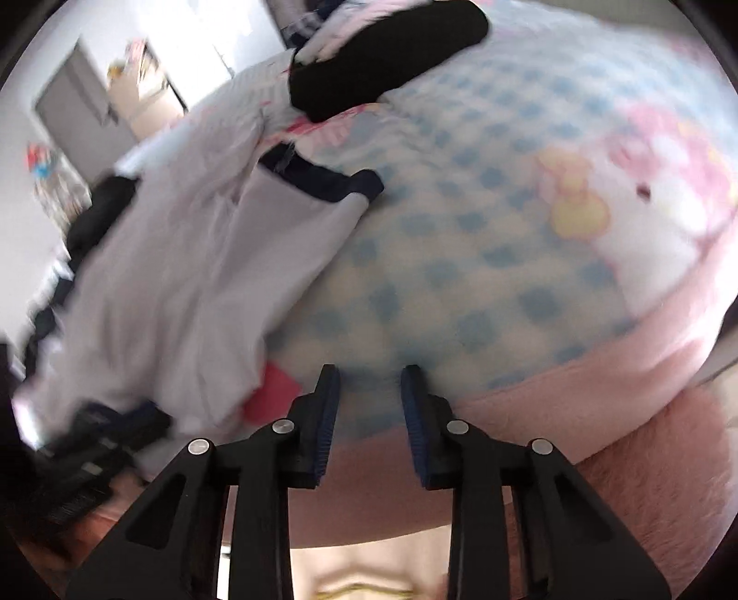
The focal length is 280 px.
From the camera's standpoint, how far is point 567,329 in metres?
0.090

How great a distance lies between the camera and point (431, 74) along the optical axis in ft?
0.796

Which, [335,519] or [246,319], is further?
[246,319]

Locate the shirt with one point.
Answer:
(185,277)

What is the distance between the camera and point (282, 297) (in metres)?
0.132

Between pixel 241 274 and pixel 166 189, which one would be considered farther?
pixel 166 189

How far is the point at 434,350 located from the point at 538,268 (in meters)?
0.059

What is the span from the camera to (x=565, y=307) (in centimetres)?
9.3

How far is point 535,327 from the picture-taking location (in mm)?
96

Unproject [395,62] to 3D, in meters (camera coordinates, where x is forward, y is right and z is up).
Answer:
(0.246, 0.033, 0.283)

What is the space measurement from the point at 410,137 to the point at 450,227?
0.118m

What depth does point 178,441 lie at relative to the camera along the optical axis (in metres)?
0.120

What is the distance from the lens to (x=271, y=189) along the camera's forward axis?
5.99 inches

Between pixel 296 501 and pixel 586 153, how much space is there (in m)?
0.224

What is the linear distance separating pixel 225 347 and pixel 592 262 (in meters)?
0.176

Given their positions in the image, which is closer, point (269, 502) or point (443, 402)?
point (269, 502)

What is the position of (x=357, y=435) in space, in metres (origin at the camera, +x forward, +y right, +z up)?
(0.102, -0.004, -0.053)

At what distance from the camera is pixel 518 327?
99mm
